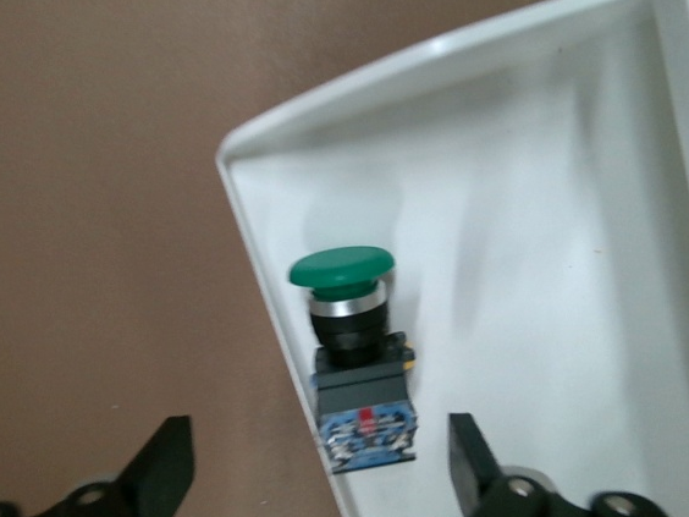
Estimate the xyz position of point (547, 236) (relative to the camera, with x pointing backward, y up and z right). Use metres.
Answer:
(-0.181, 0.009, 0.079)

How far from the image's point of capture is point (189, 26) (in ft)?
0.80

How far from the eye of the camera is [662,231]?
0.16 metres

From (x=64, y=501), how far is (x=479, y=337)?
153 mm

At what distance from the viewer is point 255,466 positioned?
0.933 ft

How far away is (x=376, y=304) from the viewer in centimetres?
17.0

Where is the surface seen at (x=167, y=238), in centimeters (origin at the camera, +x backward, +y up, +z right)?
(-26.3, 1.1, -9.8)

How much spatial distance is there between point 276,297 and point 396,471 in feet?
0.32

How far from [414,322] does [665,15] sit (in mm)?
133

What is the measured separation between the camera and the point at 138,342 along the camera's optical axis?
27.2cm

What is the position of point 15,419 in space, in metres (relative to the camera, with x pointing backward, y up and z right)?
(-0.275, -0.094, -0.191)

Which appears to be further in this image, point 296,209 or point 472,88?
point 296,209

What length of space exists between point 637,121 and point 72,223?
27.0 cm

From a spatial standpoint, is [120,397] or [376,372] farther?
[120,397]

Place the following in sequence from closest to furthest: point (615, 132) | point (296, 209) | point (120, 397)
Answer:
point (615, 132)
point (296, 209)
point (120, 397)

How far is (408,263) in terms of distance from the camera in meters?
0.20

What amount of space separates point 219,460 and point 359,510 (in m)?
0.10

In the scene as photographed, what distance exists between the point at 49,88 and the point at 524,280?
0.836ft

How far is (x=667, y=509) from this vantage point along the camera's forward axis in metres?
0.20

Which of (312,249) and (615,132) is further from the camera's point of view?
(312,249)

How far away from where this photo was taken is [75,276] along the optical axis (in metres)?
0.27

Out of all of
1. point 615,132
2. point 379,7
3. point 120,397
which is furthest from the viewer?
point 120,397

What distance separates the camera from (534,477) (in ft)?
0.66
